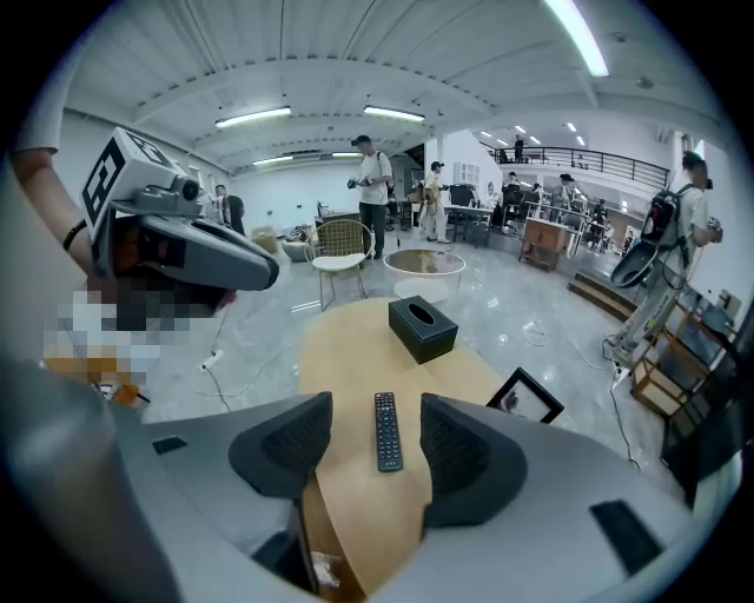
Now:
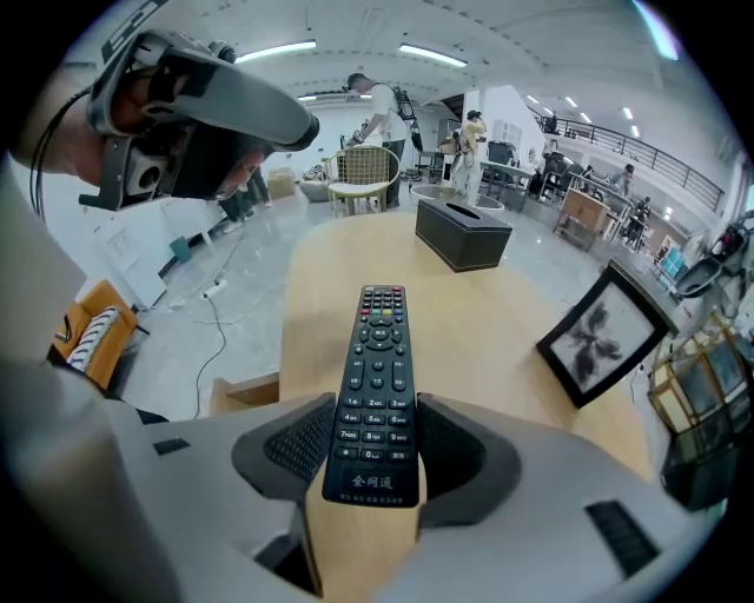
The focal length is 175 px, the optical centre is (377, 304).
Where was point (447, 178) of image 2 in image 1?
[416, 225]
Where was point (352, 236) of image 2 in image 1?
[340, 333]
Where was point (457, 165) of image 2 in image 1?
[423, 213]
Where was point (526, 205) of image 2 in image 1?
[490, 239]
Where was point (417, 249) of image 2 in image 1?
[391, 341]
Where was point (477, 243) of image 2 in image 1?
[431, 346]
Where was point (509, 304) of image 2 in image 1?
[457, 385]
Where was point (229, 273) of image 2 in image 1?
[224, 343]
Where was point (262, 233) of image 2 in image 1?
[250, 298]
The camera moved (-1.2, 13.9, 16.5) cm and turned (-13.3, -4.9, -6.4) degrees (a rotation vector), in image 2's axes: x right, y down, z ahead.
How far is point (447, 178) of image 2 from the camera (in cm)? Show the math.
In image 1: (416, 225)
Lens distortion: too large to triangulate
Estimated depth ≈ 385.1 cm
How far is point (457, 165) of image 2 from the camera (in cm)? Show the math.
In image 1: (423, 213)
Lens distortion: too large to triangulate
Estimated depth ≈ 284.7 cm
